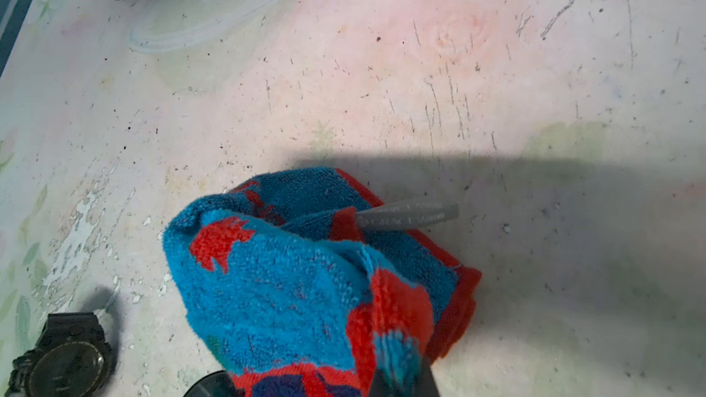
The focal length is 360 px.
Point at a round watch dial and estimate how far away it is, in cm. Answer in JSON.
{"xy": [64, 375], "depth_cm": 25.1}
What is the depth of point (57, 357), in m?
0.249
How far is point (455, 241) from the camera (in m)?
0.191
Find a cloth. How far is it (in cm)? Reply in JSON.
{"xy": [316, 302], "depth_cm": 12.2}
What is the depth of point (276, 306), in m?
0.136
